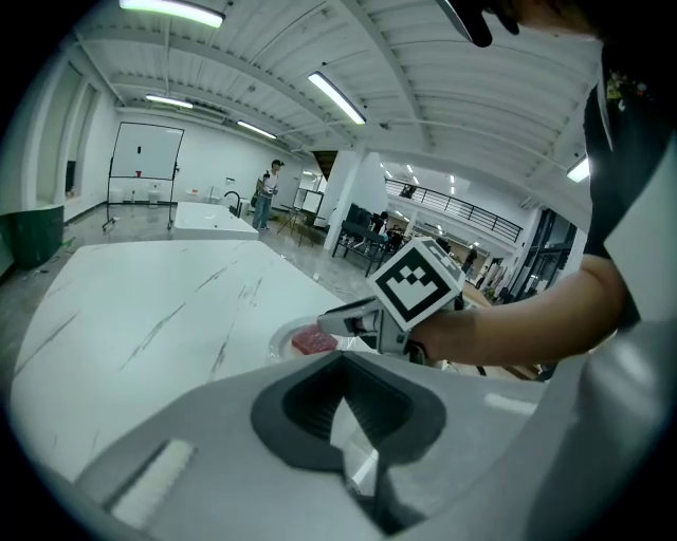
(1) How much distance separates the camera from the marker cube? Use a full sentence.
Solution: Relative to the camera, the marker cube sits at a depth of 0.137 metres.
